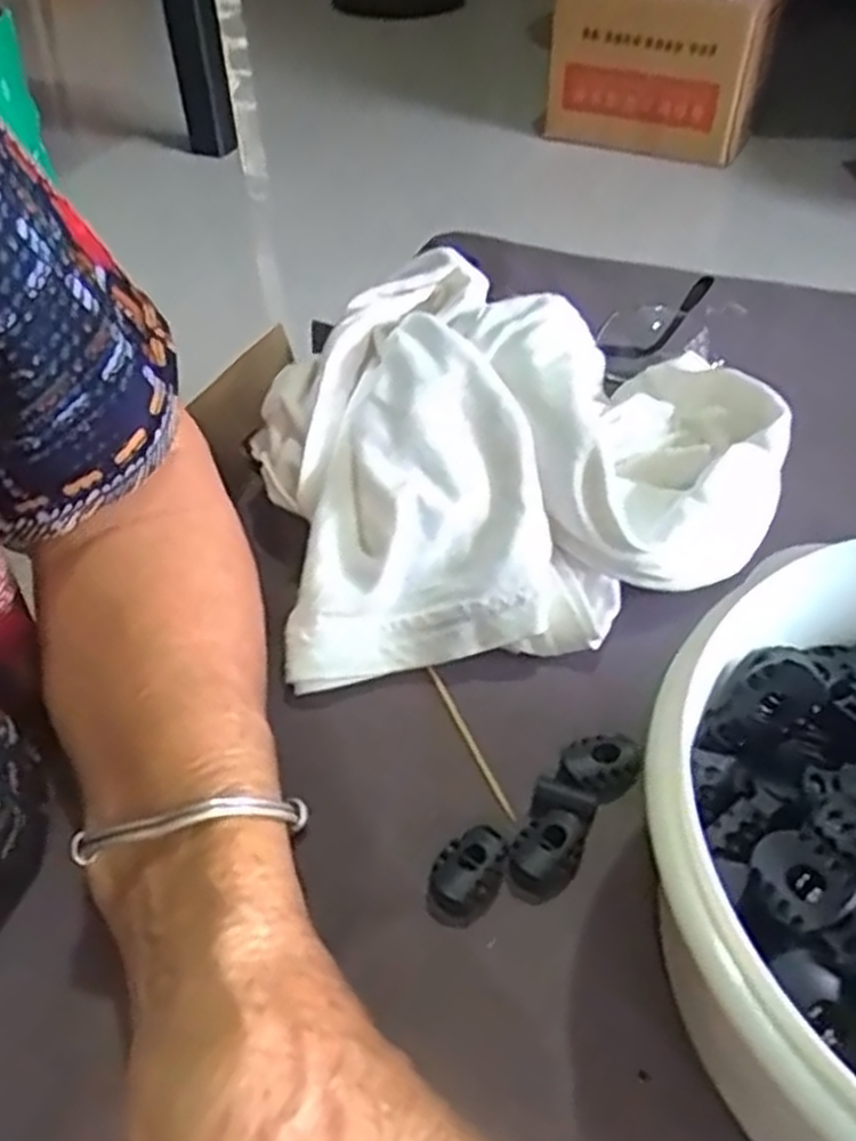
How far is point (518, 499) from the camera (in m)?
0.287
